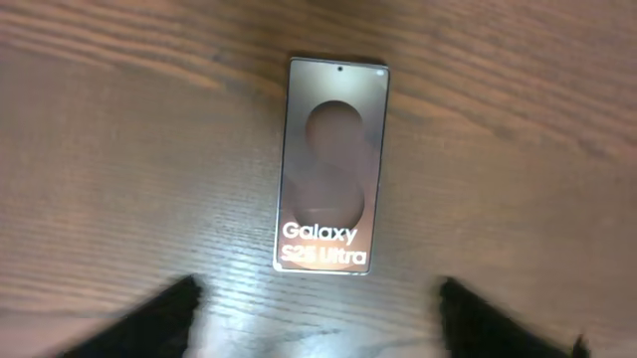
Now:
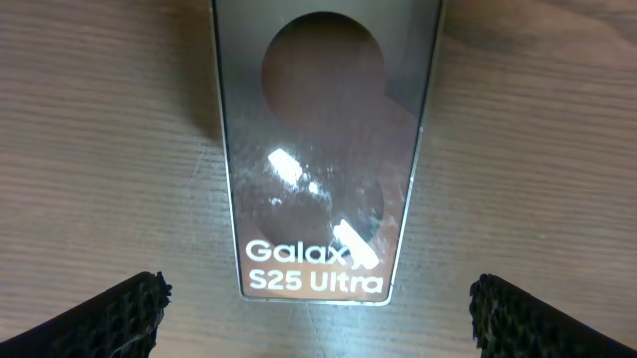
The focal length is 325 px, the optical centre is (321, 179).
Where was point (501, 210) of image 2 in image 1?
[430, 212]
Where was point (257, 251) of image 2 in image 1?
[290, 230]
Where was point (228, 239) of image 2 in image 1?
[269, 227]
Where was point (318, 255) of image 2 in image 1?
[326, 234]
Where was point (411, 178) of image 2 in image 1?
[378, 184]
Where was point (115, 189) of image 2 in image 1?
[209, 189]
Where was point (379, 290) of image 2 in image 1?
[363, 262]
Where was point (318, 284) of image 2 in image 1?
[325, 257]
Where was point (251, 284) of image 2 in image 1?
[282, 257]
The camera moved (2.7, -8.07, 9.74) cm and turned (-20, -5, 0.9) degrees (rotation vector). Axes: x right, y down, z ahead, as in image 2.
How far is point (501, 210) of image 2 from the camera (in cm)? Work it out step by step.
In image 1: (430, 212)
Lens distortion: small
Corrected for the turn = (430, 212) rotated by (20, 5, -0.9) degrees = (466, 94)
Disparity in y = 94 − 210 = -116 px
Pixels from centre = 94 − 179 = -85 px
Depth = (focal length × move down − pixels from centre × move ahead) / disparity = (325 × (-8.07) − (-85) × 9.74) / (-116) = (-2622.75 − (-827.9)) / (-116) = -1794.85 / (-116) = 15.5 cm
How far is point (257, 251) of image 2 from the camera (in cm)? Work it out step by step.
In image 1: (290, 230)
Lens distortion: small
Corrected for the turn = (290, 230) rotated by (20, 5, -0.9) degrees = (319, 116)
Disparity in y = 116 − 251 = -135 px
Pixels from centre = 116 − 179 = -63 px
Depth = (focal length × move down − pixels from centre × move ahead) / disparity = (325 × (-8.07) − (-63) × 9.74) / (-135) = (-2622.75 − (-613.62)) / (-135) = -2009.13 / (-135) = 14.9 cm
